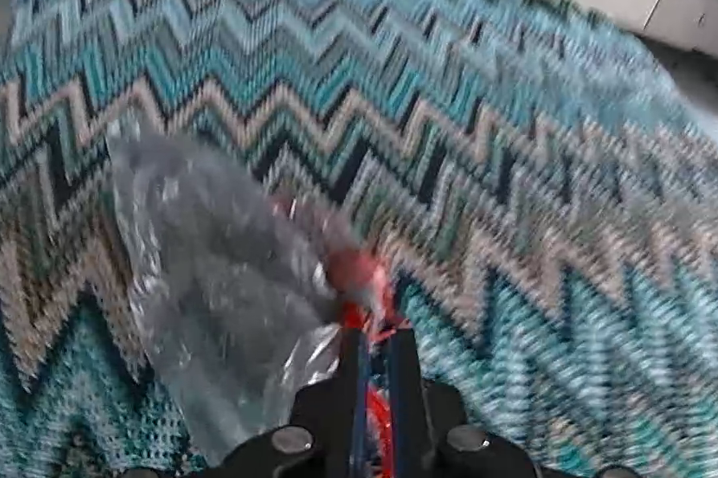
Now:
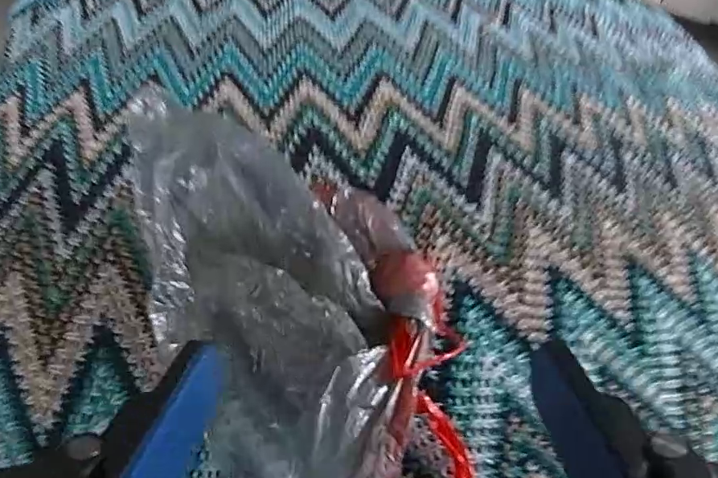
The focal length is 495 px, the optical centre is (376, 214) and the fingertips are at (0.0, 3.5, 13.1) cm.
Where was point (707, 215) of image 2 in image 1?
[649, 231]
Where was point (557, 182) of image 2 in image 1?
[505, 191]
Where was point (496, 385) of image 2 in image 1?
[430, 364]
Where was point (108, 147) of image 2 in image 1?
[100, 134]
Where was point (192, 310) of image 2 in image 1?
[167, 302]
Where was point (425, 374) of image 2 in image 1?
[369, 350]
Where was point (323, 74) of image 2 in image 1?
[299, 80]
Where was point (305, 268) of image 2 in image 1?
[266, 264]
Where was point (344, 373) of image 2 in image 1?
[304, 345]
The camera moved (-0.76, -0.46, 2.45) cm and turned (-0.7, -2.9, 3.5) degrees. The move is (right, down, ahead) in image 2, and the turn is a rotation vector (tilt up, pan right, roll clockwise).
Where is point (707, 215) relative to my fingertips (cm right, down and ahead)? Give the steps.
Match in image 1: (649, 231)
Lens distortion: too large to triangulate
Depth by eye ≈ 23.4 cm
Right of the camera ≈ 18.7 cm
Down from the camera ≈ 0.1 cm
Offset = (right, down, depth) − fingertips = (18.7, 0.1, 23.4) − (0.0, 3.5, 13.1) = (18.7, -3.4, 10.3) cm
Is that point where the fingertips would close? no
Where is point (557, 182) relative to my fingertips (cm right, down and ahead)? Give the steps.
Match in image 1: (505, 191)
Lens distortion: too large to triangulate
Depth by eye ≈ 23.1 cm
Right of the camera ≈ 8.9 cm
Down from the camera ≈ -1.6 cm
Offset = (right, down, depth) − fingertips = (8.9, -1.6, 23.1) − (0.0, 3.5, 13.1) = (8.9, -5.1, 10.0) cm
Is that point where the fingertips would close? no
